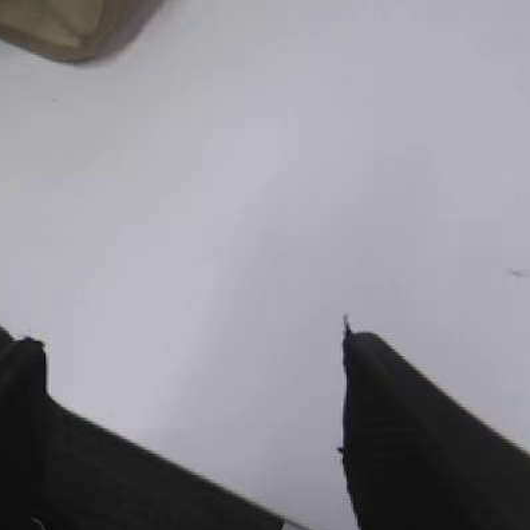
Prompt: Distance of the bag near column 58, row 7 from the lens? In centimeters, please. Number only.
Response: 40.6

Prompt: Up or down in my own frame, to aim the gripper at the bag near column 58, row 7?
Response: up

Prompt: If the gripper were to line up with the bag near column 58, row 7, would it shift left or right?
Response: left

